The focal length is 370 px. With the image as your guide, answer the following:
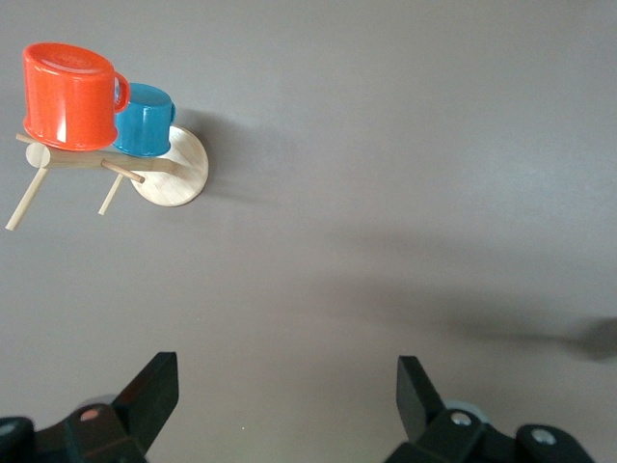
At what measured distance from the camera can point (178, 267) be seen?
63.7 centimetres

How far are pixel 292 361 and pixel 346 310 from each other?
0.13m

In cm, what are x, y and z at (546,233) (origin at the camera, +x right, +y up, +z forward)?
(39.0, 0.3, 61.6)

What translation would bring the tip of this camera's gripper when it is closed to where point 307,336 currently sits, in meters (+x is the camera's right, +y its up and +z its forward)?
(0.003, -0.113, 0.487)

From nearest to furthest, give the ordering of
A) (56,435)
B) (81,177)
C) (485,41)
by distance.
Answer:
(56,435), (485,41), (81,177)

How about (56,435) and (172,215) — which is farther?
(172,215)

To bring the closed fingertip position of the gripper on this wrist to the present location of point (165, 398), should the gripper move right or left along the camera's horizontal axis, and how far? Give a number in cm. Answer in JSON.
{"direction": "left", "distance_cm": 4.5}

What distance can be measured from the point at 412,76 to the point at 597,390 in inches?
24.85

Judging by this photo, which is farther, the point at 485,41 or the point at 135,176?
the point at 485,41

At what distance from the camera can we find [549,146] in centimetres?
59.5

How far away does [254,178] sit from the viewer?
612mm

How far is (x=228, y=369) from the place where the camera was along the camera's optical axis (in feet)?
2.18

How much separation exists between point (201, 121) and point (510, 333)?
632mm

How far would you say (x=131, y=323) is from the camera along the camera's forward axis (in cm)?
65.5

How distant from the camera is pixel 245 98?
0.59 meters

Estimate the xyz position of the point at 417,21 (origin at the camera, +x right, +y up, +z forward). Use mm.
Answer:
(164, 329, 571)

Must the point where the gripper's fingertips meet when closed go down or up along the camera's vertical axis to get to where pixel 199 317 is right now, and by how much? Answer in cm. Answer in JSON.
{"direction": "down", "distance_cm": 8.1}

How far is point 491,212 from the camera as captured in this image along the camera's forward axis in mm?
613

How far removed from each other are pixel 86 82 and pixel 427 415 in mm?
352

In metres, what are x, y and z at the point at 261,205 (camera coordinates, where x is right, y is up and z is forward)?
(-0.082, 0.049, 0.618)

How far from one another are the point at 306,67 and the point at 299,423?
61.4 centimetres

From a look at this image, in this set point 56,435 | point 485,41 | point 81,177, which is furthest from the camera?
point 81,177

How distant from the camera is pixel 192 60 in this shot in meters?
0.59

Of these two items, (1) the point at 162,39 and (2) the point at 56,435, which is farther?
(1) the point at 162,39

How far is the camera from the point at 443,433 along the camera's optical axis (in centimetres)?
10.0

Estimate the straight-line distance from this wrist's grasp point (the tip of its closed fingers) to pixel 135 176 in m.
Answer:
0.30

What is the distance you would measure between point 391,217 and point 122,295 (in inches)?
18.94
